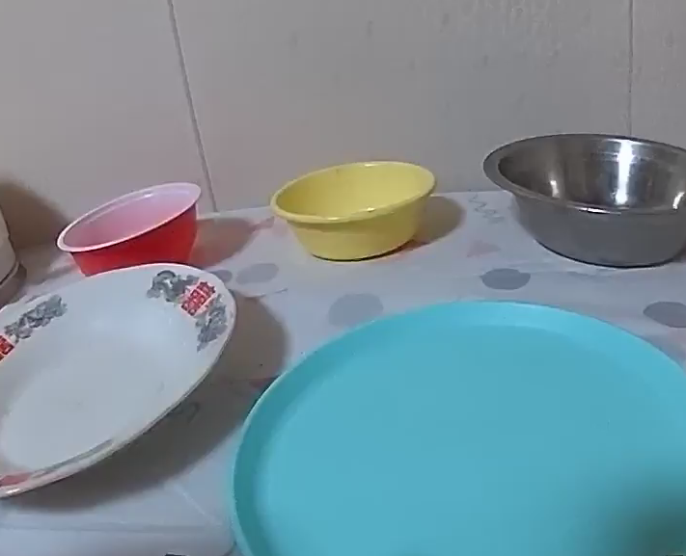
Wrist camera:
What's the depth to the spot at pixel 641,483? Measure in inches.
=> Depth: 7.6 in.
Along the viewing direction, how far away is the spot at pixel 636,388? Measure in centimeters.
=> Roughly 23.8 cm from the viewpoint.
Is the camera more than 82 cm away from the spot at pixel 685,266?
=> No
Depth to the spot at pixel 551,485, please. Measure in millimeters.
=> 202 mm or so.
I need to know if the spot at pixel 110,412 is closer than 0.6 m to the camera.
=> Yes
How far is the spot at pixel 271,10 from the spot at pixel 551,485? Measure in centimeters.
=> Just about 42.9 cm.
